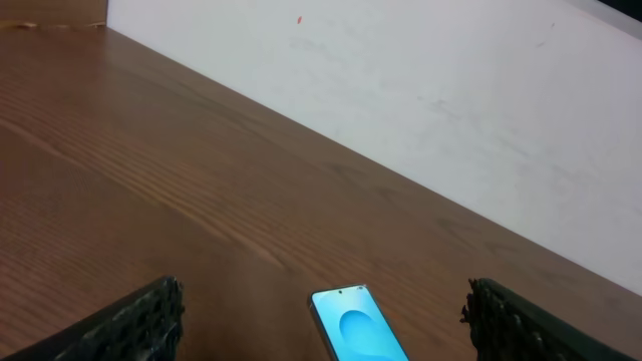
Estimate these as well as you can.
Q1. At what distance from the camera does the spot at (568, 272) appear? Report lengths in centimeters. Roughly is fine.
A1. 59 cm

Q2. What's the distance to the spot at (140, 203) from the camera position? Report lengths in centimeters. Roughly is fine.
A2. 31 cm

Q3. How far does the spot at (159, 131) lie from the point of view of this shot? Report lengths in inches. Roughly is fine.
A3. 17 in

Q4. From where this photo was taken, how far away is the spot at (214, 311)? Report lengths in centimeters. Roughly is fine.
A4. 26 cm

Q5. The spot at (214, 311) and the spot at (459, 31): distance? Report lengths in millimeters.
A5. 526 mm

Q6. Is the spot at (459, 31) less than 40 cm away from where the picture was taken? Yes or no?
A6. no

